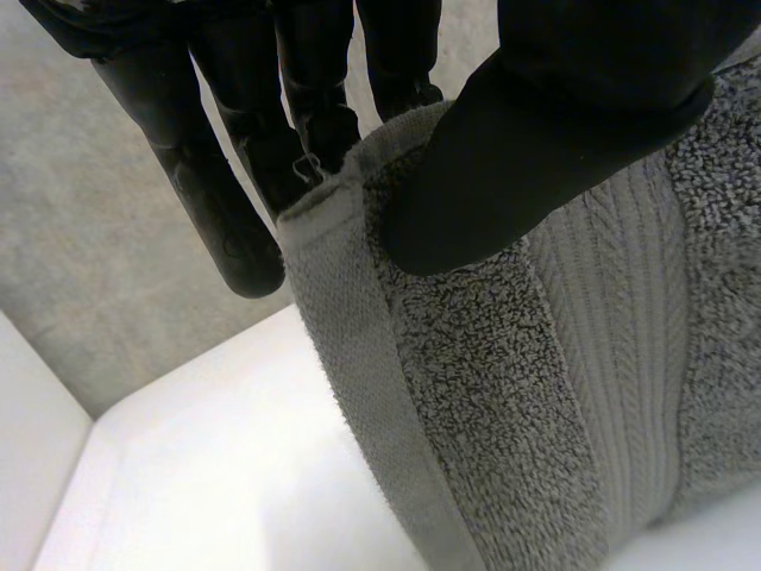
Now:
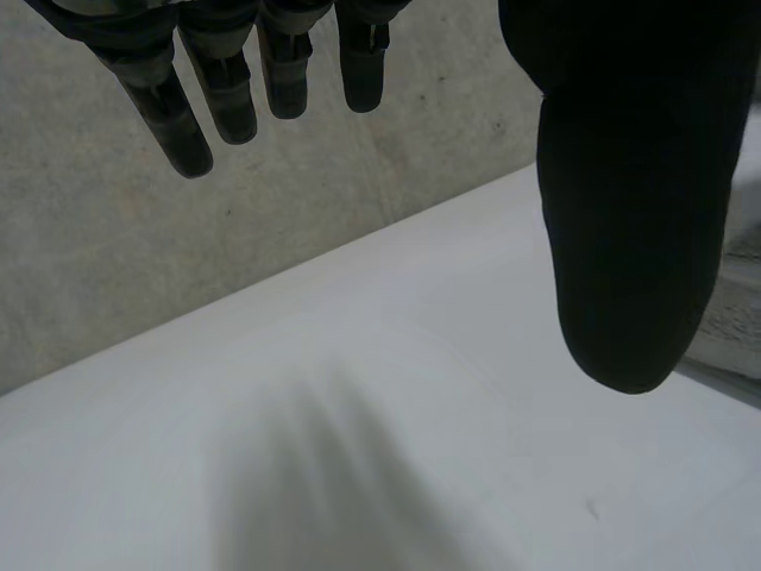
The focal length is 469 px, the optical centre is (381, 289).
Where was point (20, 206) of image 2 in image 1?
[116, 251]
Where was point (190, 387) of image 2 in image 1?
[268, 386]
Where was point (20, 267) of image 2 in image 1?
[119, 300]
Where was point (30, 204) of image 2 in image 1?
[123, 248]
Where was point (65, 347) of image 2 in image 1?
[157, 362]
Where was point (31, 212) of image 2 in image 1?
[124, 255]
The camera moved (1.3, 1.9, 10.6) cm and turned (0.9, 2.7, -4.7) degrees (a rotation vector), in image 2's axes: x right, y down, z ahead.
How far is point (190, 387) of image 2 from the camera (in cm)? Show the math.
Same point in image 1: (268, 386)
Lens distortion: small
Without the rotation = (268, 386) rotated by (-0.9, -2.7, 4.7) degrees = (236, 384)
Disparity in x = 236 - 190 = 46 px
Pixels from centre = 236 - 381 = -145 px
Depth = (focal length * move right - pixels from centre * move ahead) / disparity = (469 * 1.3 - (-145) * 10.6) / 46 = (609.7 - (-1537)) / 46 = 2146.7 / 46 = 46.7 cm
